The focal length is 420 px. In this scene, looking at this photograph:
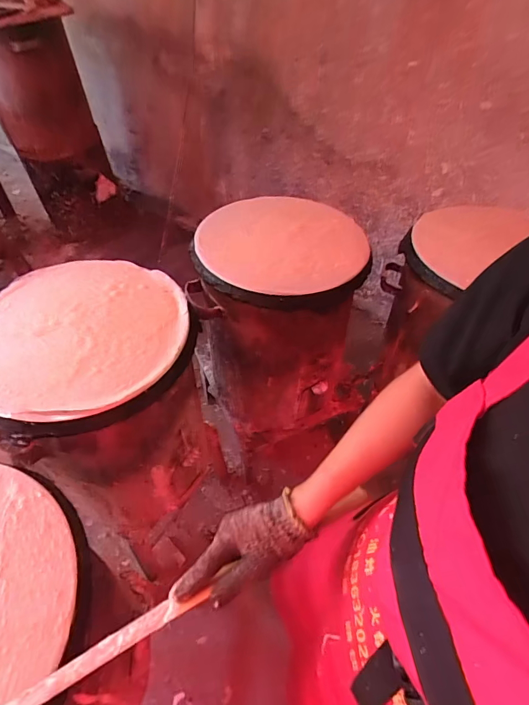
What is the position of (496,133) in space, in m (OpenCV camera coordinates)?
(0.735, -0.697, 1.340)

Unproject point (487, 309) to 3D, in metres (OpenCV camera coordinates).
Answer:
(0.181, -0.035, 0.343)

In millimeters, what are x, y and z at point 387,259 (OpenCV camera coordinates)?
(528, -397, 1809)

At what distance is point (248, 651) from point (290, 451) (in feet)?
1.94

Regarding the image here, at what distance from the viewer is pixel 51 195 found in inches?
81.14

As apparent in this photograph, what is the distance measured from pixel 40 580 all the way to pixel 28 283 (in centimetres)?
55.0

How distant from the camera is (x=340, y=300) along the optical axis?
86.1 cm

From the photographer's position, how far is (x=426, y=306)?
0.95 metres

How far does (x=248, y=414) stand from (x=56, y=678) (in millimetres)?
801

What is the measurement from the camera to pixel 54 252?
2303 millimetres

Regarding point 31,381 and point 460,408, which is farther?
point 31,381

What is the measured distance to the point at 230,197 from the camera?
220.3 centimetres

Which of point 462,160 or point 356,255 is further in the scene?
point 462,160

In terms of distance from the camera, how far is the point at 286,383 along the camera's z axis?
1.02 meters

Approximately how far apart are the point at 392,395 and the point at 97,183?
6.674 feet

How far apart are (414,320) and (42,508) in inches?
32.21

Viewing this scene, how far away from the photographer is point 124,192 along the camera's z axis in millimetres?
2433

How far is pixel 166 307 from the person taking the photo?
0.79 meters

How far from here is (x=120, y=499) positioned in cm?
90.8

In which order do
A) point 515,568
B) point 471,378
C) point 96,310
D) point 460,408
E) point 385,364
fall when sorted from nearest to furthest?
1. point 515,568
2. point 460,408
3. point 471,378
4. point 96,310
5. point 385,364

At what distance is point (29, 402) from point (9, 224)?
196.3 centimetres

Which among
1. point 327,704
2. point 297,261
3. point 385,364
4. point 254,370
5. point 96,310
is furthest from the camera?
point 385,364

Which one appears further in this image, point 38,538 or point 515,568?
point 38,538
